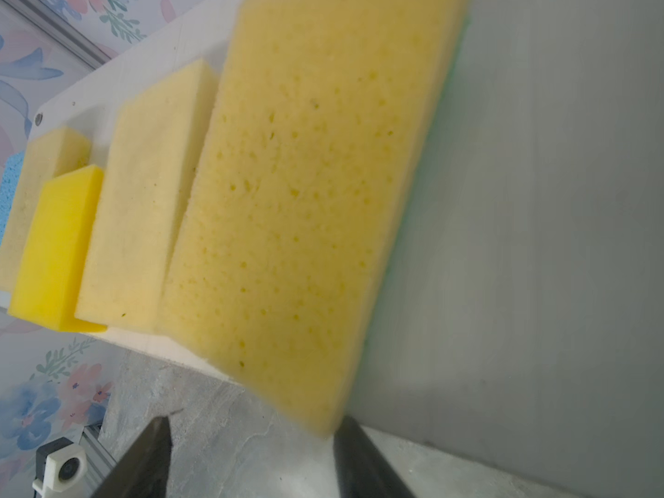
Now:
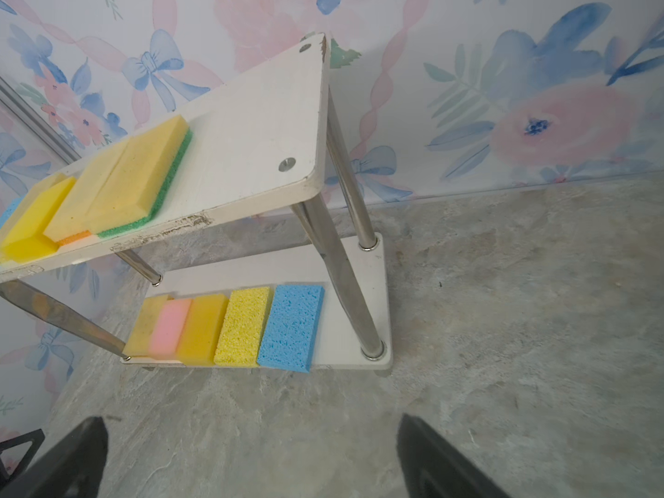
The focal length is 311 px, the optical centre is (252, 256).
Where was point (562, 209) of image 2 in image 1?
out of view
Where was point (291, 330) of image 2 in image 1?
hidden
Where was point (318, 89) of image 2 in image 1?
out of view
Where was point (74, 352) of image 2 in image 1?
hidden
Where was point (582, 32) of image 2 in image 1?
out of view
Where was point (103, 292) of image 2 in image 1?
hidden
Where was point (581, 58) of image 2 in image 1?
out of view
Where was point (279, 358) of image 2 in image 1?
hidden
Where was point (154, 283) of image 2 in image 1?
hidden
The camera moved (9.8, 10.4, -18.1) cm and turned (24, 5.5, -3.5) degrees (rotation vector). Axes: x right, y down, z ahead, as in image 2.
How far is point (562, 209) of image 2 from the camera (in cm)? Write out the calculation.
Match in image 1: out of view, so can't triangulate
Depth by eye ≈ 43.6 cm
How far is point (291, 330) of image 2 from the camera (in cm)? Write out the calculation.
Match in image 1: hidden, so can't triangulate
Depth by eye ≈ 44.3 cm
